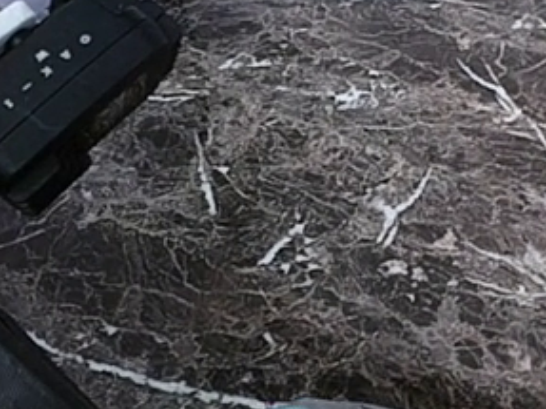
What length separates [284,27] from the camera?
561 mm

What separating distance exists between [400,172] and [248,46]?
0.662 ft

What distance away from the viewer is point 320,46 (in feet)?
1.749

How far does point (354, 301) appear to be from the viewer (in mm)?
359

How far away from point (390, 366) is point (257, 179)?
165mm

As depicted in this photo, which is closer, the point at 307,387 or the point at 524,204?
the point at 307,387

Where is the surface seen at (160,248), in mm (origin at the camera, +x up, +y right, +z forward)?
(-28, -71, 408)

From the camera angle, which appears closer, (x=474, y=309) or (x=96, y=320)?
(x=474, y=309)

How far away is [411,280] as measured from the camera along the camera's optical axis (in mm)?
361

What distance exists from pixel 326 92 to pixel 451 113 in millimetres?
97

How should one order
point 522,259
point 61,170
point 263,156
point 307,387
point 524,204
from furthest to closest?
point 263,156, point 524,204, point 522,259, point 307,387, point 61,170

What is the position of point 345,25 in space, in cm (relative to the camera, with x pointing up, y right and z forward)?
(15.4, 6.4, 55.0)

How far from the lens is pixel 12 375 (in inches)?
4.32

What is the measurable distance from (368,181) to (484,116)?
4.00 inches

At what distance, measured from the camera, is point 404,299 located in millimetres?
354

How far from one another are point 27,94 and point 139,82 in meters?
0.025

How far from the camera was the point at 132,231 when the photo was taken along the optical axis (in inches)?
16.59

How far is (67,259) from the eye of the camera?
16.21 inches

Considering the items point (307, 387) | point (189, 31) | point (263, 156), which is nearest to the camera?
point (307, 387)

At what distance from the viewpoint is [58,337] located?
0.370 m

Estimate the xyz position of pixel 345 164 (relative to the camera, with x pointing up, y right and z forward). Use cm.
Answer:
(2.6, 4.8, 43.3)

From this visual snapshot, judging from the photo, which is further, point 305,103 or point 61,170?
point 305,103

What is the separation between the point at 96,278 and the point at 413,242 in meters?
0.196
